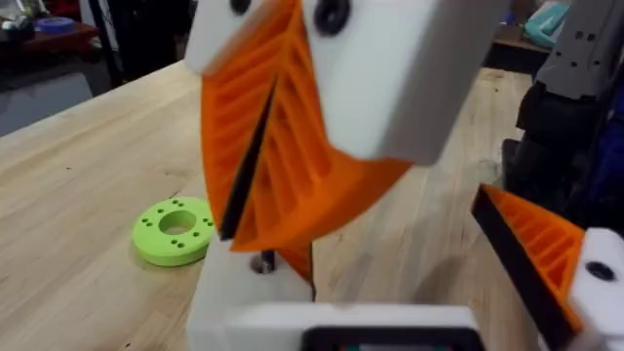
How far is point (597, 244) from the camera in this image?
154mm

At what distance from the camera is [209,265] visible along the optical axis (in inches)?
4.94

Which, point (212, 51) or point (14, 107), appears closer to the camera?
point (212, 51)

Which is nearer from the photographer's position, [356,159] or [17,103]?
[356,159]

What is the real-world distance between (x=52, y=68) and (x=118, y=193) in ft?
4.041

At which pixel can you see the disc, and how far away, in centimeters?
[176,231], 38.5 centimeters

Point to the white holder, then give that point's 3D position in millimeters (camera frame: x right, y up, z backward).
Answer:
(222, 296), at (-28, -38, -115)

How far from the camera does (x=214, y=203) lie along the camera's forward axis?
0.141m

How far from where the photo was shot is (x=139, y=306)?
1.029ft

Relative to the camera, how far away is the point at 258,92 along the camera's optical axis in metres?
0.129

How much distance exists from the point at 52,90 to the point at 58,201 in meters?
1.198

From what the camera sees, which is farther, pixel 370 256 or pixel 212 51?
pixel 370 256

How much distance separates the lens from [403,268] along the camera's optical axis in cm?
36.2

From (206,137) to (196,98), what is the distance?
0.569m

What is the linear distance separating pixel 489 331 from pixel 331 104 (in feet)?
1.002

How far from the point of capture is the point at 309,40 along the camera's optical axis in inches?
3.90

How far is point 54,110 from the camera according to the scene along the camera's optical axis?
53.61 inches

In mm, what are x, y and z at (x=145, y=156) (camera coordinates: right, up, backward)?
(-233, 32, -506)

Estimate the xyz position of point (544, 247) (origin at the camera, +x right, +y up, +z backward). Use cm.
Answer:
(9.9, -2.9, -14.9)

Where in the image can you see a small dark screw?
(261, 262)
